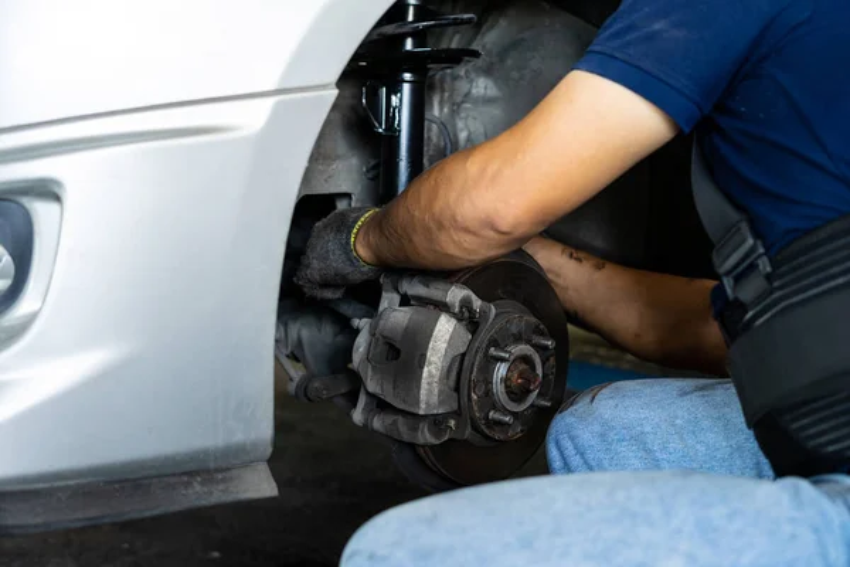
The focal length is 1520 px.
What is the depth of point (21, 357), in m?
1.410
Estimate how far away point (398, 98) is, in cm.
172.9
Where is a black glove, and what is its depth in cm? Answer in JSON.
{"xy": [335, 255], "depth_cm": 170.3}
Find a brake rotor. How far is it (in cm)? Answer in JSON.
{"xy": [520, 369], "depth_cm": 172.0}
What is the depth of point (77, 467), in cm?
144.9
